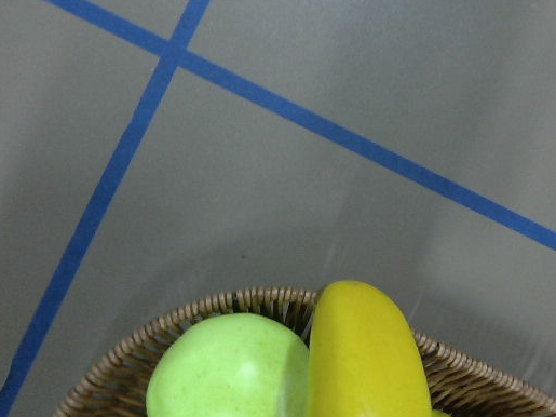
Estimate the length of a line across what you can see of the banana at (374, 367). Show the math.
Real size ≈ 3.6 cm
Endpoints: (309, 367), (422, 367)
Size in the image = 422 - 309 = 113 px
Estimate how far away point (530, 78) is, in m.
0.304
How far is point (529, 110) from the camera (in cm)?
30.3
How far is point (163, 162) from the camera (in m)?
0.273
